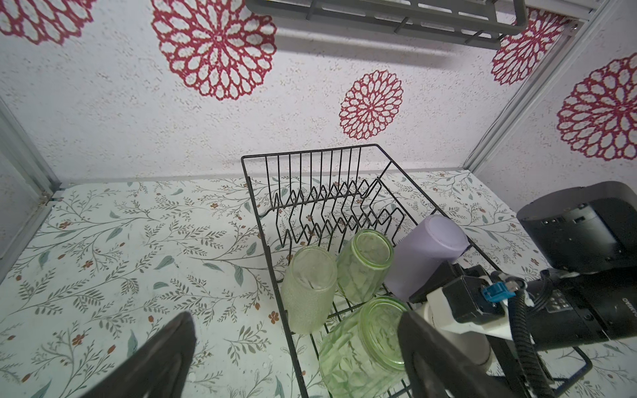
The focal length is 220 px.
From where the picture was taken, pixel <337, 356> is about 24.7 cm away.
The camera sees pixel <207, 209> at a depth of 48.1 cm.
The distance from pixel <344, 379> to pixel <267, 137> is 47.1 cm.
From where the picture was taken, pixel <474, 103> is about 63.7 cm away.
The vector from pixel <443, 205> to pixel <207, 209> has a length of 60.7 cm.
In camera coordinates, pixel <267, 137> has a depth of 55.6 cm.
